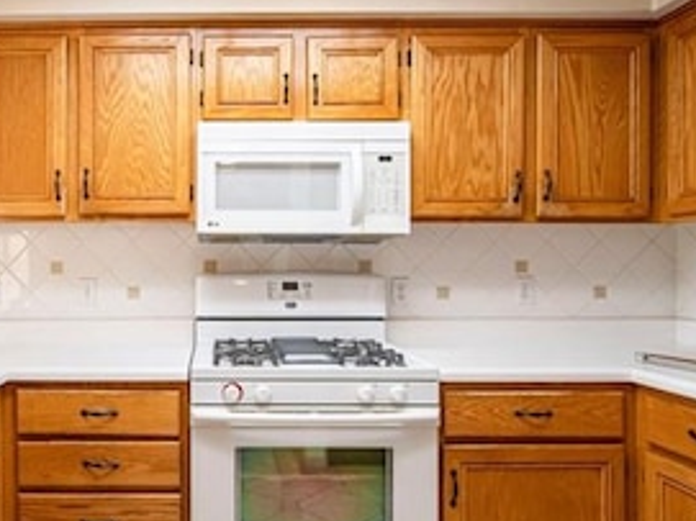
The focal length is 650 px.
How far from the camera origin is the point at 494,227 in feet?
9.35

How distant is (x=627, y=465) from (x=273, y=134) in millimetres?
1573

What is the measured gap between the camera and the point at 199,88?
2329 mm

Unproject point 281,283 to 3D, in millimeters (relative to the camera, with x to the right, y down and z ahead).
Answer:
(-291, 91, 2567)

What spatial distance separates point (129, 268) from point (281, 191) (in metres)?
0.75

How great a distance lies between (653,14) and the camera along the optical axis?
8.61ft

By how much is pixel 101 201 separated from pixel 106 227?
0.27 metres

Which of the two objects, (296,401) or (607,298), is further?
(607,298)

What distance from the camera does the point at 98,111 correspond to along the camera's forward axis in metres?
2.27

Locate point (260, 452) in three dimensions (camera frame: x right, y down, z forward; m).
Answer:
(-0.29, 0.61, 2.02)

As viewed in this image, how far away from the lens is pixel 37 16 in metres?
2.18

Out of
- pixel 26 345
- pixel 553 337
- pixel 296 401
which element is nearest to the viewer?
pixel 296 401

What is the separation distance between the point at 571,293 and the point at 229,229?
1.48 m

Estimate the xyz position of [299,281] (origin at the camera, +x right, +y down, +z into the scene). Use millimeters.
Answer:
(-221, 81, 2579)

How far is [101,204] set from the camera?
226 centimetres

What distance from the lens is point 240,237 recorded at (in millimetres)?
2482

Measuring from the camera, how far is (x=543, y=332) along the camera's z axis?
2877 mm

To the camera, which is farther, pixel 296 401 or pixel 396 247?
pixel 396 247

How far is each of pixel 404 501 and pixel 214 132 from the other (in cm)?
137

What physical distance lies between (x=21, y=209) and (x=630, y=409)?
7.15ft

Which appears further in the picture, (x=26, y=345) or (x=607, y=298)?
(x=607, y=298)

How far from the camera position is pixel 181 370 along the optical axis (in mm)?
2015

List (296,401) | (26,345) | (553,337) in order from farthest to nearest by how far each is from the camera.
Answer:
1. (553,337)
2. (26,345)
3. (296,401)
